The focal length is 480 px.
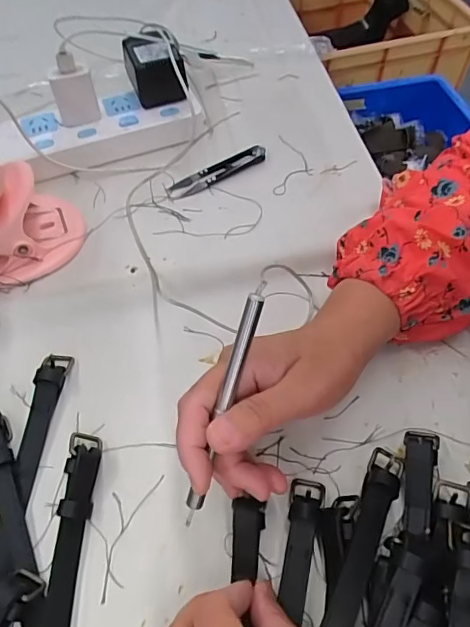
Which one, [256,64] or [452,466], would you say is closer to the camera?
[452,466]

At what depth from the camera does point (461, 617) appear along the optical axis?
24.2cm

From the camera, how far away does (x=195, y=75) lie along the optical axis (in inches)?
20.24

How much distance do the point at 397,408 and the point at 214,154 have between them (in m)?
0.293

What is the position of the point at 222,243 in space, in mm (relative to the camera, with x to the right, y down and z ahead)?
(-10, -60, 409)

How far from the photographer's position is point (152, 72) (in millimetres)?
434

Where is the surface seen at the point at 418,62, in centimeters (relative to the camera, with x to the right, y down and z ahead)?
(46.0, -62.9, 119.7)

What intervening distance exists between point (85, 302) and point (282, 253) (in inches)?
6.47

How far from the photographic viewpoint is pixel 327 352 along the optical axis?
0.898 ft

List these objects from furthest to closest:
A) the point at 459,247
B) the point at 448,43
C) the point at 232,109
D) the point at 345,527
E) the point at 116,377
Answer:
the point at 448,43, the point at 232,109, the point at 116,377, the point at 459,247, the point at 345,527

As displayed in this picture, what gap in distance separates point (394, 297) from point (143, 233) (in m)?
0.220

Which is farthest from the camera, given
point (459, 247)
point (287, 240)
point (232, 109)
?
point (232, 109)

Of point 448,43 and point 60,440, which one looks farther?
point 448,43

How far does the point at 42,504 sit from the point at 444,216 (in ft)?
1.064

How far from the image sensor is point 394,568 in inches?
9.92

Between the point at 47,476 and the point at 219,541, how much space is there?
119mm

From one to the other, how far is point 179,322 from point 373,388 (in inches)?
6.05

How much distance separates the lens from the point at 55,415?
0.336m

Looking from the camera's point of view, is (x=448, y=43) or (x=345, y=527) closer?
(x=345, y=527)

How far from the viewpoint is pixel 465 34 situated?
1131 millimetres

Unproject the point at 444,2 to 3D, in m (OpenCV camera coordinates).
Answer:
(0.549, -0.816, 1.252)

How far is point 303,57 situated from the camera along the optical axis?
1.818 ft

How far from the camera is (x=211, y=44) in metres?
0.584
